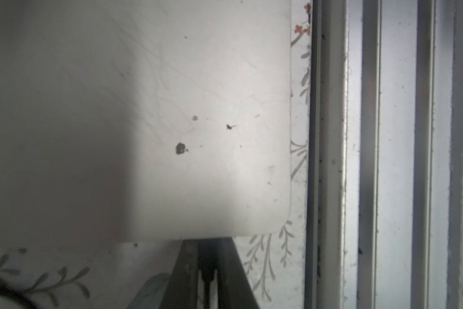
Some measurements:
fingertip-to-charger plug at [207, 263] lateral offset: Left 3 millimetres
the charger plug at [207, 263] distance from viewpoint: 87 millimetres
